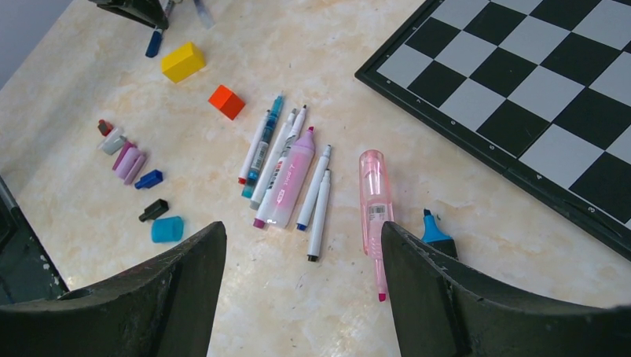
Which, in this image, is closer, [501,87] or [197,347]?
[197,347]

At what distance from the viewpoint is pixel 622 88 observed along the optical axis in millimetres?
235

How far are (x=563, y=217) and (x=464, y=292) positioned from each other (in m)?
0.216

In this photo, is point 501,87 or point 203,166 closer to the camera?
point 501,87

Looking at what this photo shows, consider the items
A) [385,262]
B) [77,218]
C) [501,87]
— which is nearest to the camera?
[385,262]

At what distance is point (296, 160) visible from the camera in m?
0.322

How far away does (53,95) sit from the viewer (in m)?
0.567

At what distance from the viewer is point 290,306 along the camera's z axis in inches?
11.31

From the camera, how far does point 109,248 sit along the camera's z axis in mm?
391

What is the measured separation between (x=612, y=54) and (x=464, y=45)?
0.334 feet

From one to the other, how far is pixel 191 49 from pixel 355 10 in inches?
8.16

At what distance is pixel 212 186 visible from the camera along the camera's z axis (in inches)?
14.43

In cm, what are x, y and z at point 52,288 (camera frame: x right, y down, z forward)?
(-31.7, 13.3, 40.0)

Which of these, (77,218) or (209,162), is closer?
(209,162)

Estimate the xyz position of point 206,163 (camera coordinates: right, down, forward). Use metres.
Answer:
(-0.123, -0.017, 0.382)

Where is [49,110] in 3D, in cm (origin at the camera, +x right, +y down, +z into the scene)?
(-44.0, -11.2, 55.4)

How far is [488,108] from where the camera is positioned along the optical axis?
265 millimetres

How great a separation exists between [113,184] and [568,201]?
18.57 inches

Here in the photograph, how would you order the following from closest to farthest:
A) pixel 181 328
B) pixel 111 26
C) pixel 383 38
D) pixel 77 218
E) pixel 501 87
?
pixel 181 328
pixel 501 87
pixel 383 38
pixel 77 218
pixel 111 26

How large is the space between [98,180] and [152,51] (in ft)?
0.650

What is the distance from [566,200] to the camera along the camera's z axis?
0.733 ft

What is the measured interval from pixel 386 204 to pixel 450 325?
0.642 ft

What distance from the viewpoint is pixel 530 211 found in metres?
0.248
